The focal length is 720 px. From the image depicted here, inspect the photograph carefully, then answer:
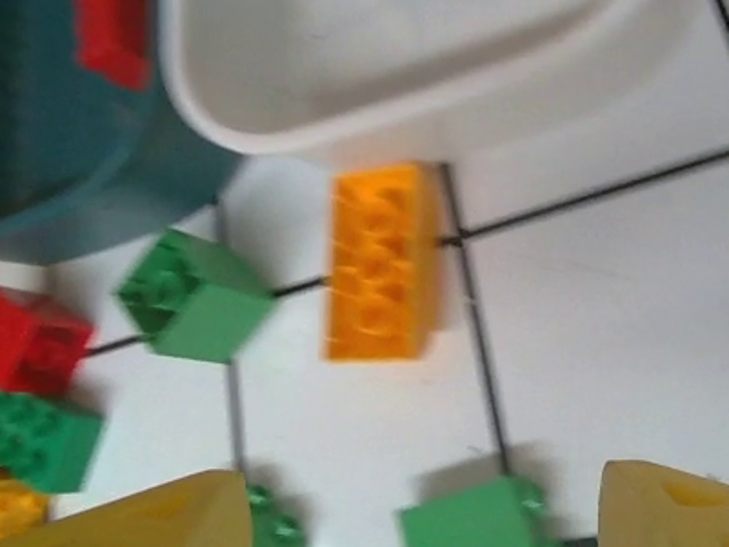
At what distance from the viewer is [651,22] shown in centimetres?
21.9

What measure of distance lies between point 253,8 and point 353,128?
0.348 feet

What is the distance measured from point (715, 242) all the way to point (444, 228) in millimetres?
87

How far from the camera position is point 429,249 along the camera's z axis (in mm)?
237

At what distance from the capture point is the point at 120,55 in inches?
12.03

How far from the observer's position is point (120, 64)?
311mm

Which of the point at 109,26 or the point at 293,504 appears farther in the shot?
the point at 109,26

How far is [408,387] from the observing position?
241 millimetres

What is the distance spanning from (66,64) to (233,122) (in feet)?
0.60

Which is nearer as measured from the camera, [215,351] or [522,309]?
[522,309]

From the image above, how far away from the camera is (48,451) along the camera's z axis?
0.952ft

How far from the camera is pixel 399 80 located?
26.5 centimetres

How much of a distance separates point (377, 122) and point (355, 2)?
0.376ft

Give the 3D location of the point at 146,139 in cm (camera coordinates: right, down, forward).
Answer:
(-7.1, -4.4, 23.6)

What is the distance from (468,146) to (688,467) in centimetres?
11.7

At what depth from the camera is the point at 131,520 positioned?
78mm

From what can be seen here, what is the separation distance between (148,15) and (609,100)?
0.672 ft

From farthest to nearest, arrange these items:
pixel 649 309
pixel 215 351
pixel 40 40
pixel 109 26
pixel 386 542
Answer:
pixel 40 40 → pixel 109 26 → pixel 215 351 → pixel 386 542 → pixel 649 309

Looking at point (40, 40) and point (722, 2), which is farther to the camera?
point (40, 40)

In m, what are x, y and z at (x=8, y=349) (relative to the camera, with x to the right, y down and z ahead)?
(-0.142, 0.030, 0.296)

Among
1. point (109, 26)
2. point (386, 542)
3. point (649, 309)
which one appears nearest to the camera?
point (649, 309)

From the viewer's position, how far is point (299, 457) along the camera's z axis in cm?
25.6

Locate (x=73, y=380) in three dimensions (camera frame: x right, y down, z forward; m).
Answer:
(-0.125, 0.046, 0.318)
